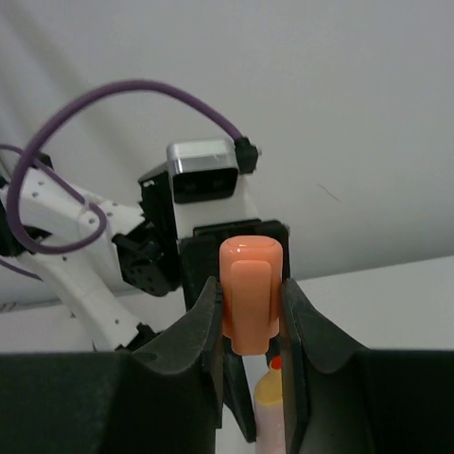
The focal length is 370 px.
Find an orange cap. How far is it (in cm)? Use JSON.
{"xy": [249, 259], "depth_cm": 13.2}
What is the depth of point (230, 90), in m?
0.735
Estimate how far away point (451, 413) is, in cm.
3.0
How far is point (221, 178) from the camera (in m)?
0.233
